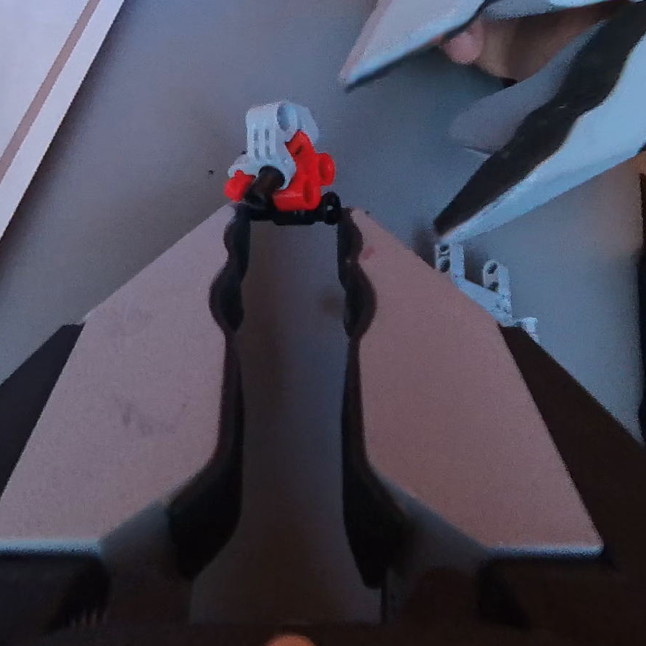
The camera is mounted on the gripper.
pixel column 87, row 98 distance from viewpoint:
143mm
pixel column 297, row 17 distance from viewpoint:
203mm
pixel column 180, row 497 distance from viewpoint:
70mm
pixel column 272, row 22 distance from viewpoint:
194mm
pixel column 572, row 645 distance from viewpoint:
60mm
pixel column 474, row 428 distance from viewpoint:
80mm
